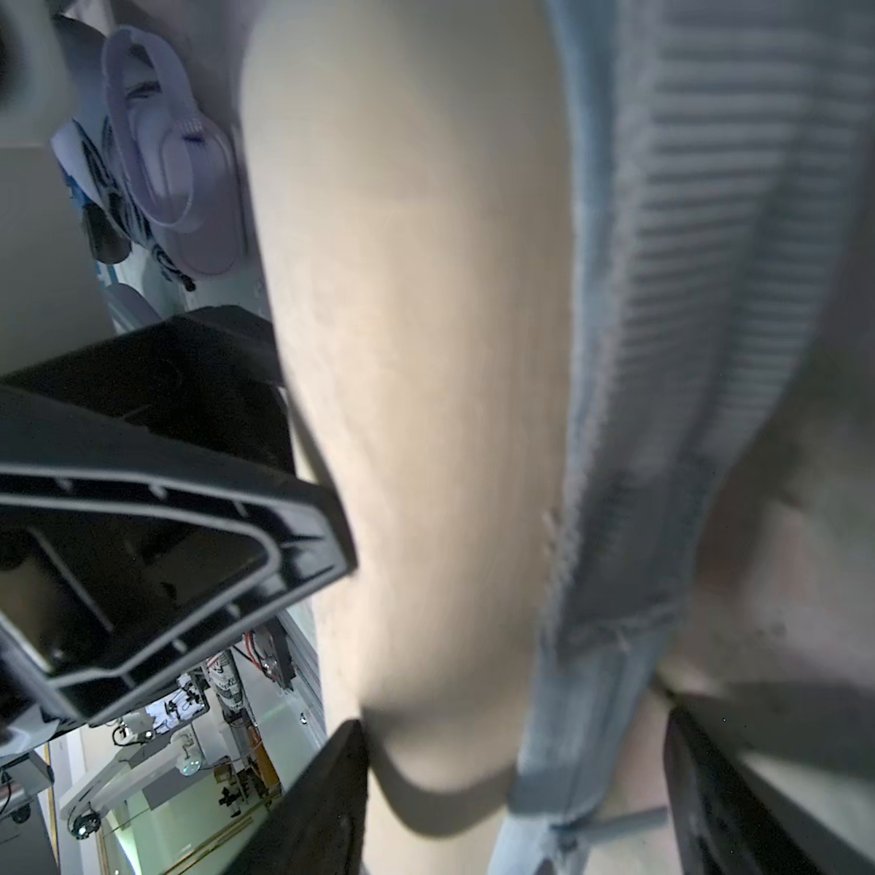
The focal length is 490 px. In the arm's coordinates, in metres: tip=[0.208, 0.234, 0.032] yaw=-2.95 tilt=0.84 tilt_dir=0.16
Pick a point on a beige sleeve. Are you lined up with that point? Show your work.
Beige sleeve: pixel (403, 117)
Going straight down, the gripper lands at: (507, 734)
Gap right in the image ≈ -0.003 m
Gap up in the image ≈ 0.093 m
Image right, in the arm's axes = (cos(yaw), sin(yaw)) = (cos(-2.95), sin(-2.95)) = (-0.982, -0.190)
Image up, in the arm's axes = (-sin(yaw), cos(yaw)) = (0.190, -0.982)
Move = gap right × image right + gap up × image up = -0.003 × (-0.982, -0.190) + 0.093 × (0.190, -0.982) = (0.021, -0.091) m
Goal = tip + move = (0.208, 0.234) + (0.021, -0.091) = (0.229, 0.143) m
Length of the move = √(0.021² + (-0.091)²) = 0.093 m
Lined up (within 0.02 m)? 0.093 ≥ 0.02, so no
